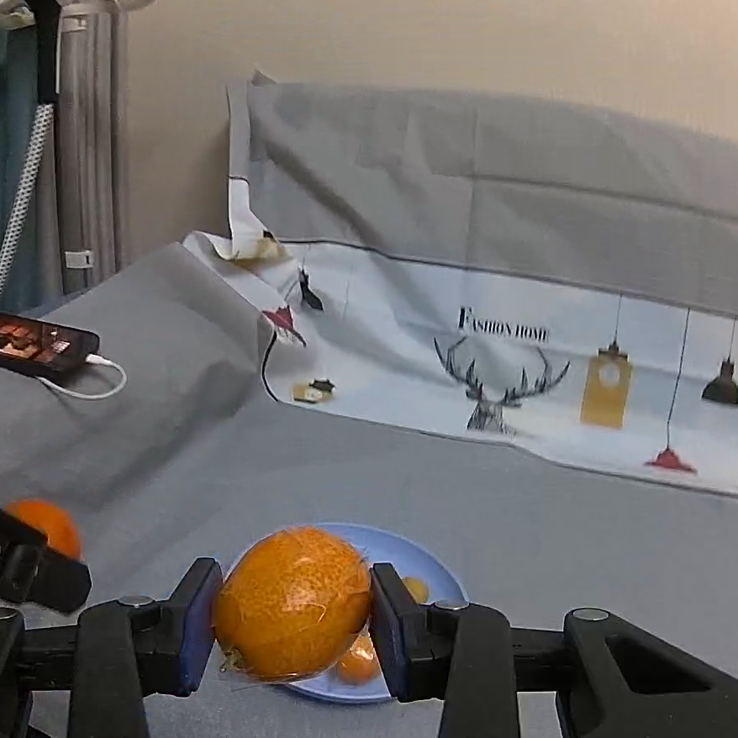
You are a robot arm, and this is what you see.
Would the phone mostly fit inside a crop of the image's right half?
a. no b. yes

a

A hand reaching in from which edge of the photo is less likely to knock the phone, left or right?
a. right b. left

a

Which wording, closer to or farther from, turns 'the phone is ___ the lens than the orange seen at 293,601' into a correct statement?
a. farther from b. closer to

a

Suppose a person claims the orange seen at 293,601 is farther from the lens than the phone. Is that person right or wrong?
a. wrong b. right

a

